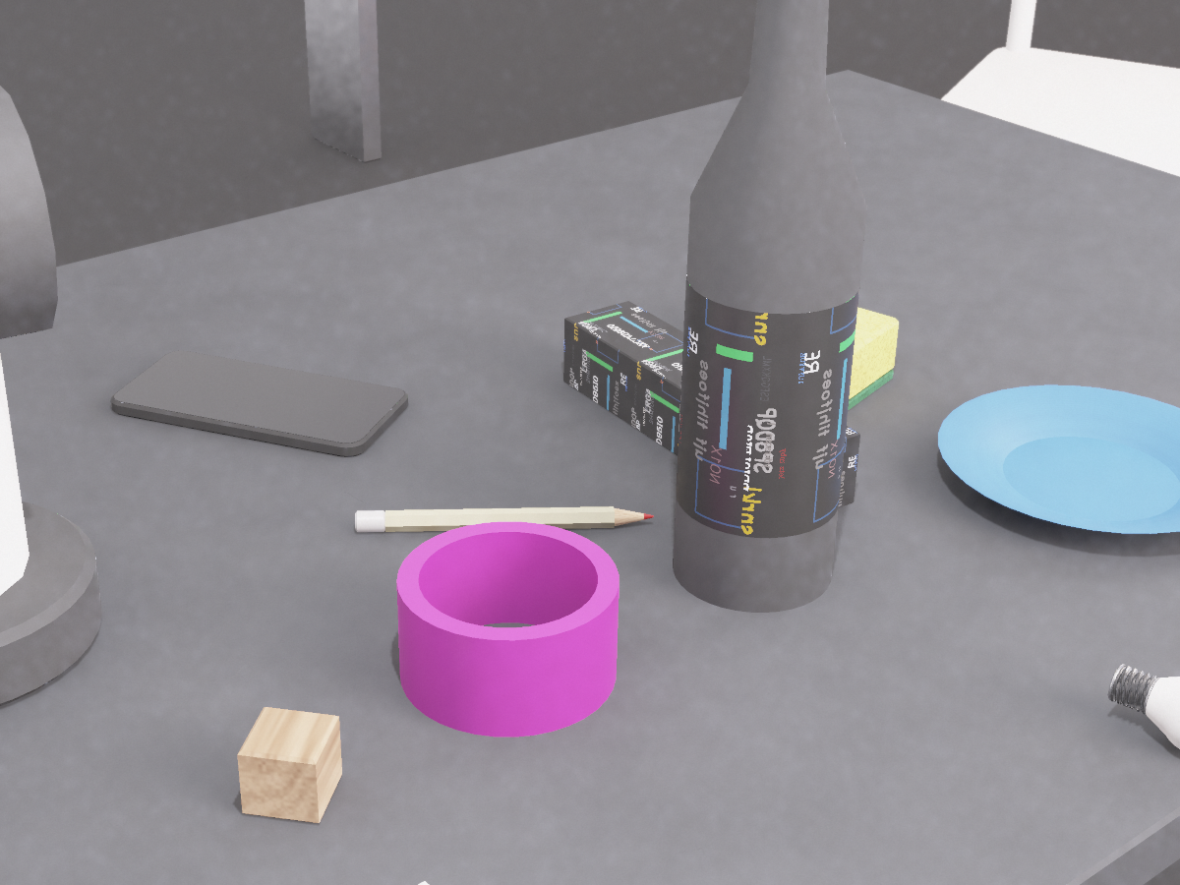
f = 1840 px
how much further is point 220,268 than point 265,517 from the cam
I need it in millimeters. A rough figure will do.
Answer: About 278 millimetres.
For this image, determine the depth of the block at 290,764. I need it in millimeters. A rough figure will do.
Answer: About 697 millimetres.
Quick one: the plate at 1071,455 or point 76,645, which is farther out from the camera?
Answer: The plate at 1071,455.
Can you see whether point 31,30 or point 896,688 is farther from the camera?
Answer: Point 31,30.
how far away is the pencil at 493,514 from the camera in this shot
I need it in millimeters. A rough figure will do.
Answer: About 902 millimetres.
